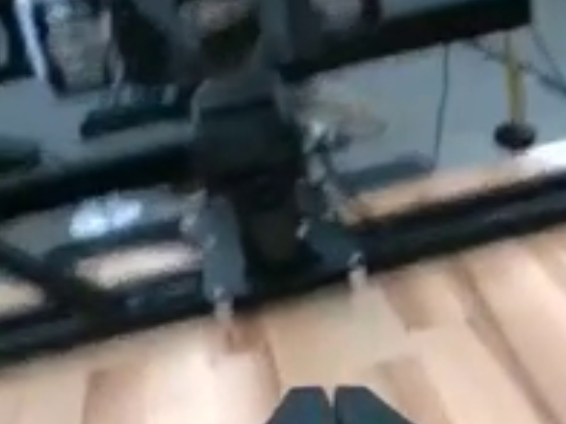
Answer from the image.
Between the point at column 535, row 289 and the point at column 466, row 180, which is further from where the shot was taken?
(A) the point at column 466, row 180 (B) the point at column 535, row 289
A
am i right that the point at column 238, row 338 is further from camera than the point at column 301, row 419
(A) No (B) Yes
B
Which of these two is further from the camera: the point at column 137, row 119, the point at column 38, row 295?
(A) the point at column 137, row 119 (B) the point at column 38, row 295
A
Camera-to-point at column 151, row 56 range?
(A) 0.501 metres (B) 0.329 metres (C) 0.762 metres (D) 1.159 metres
A
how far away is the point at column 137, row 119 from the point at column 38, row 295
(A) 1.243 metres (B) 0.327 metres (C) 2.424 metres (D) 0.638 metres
B
